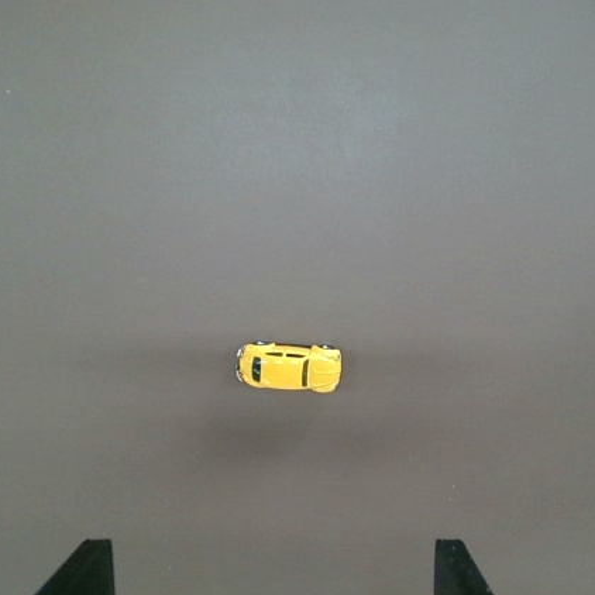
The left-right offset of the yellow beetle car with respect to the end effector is 3.4 cm to the left.
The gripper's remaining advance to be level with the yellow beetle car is 39.3 cm.
